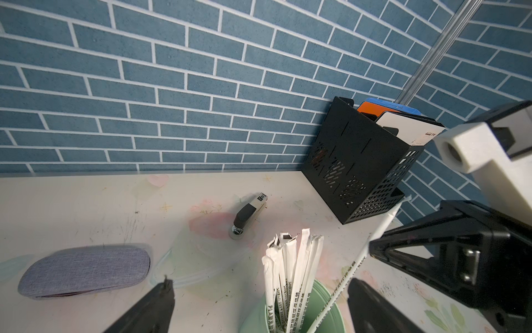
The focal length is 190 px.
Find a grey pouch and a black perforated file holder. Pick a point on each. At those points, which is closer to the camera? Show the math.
Grey pouch: at (80, 271), depth: about 29.2 cm
Black perforated file holder: at (359, 161), depth: about 50.5 cm
Comparison: 29.2 < 50.5
Answer: grey pouch
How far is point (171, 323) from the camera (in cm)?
30.5
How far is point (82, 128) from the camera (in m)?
0.415
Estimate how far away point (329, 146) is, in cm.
58.8
